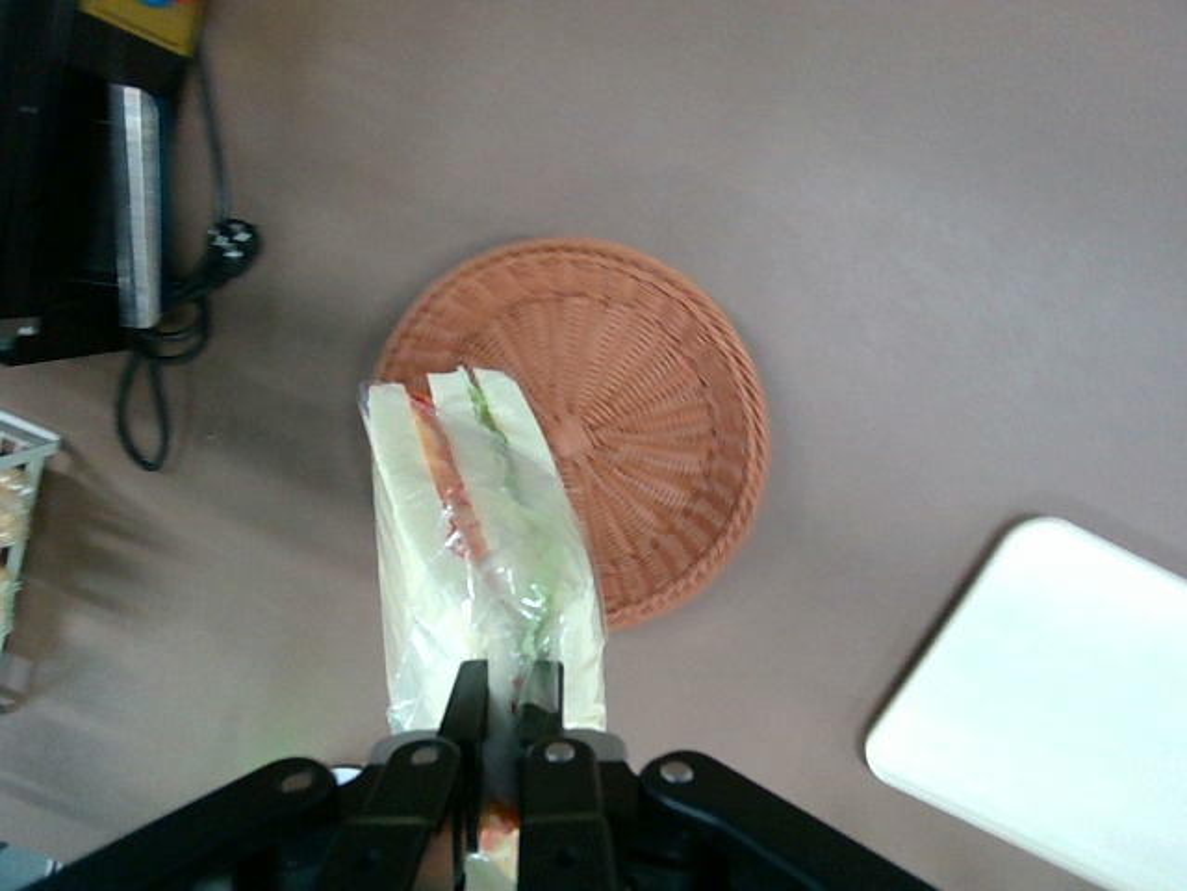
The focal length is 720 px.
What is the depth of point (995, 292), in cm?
52.2
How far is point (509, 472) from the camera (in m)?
0.201
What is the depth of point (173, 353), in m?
0.588
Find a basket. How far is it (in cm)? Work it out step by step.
Pixel: (633, 370)
Endpoints: (470, 260), (738, 545)
Size in the image = √((738 − 470)² + (545 − 260)²) = 391 px
Physical size ≈ 27.9 cm
Distance = focal length × physical size / size in the image = 720 × 27.9 / 391 = 51.4 cm
